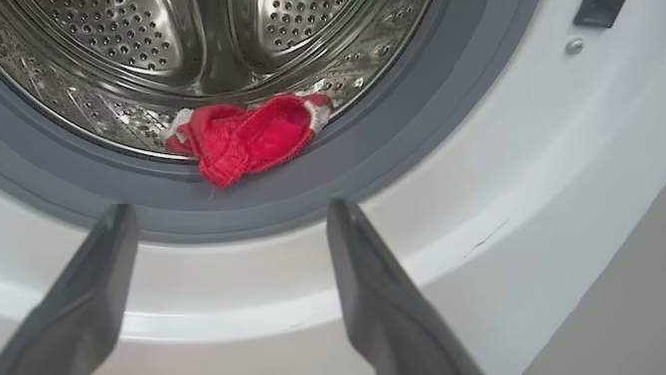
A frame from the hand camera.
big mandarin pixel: Can't see any big mandarin
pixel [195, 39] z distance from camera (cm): 58.6
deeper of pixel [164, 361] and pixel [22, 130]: pixel [164, 361]
